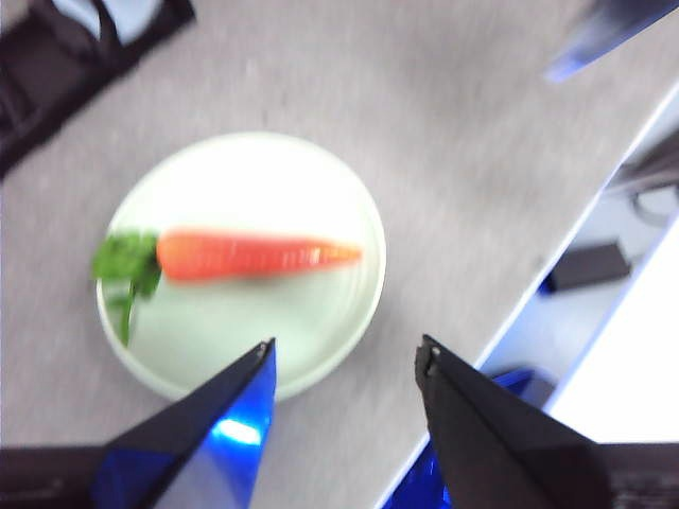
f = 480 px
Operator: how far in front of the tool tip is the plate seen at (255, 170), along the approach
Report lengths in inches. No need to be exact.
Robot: 11
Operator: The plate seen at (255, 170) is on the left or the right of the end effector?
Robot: left
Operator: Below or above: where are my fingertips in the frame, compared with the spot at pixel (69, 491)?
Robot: above
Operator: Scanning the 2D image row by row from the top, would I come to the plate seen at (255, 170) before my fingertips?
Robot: yes
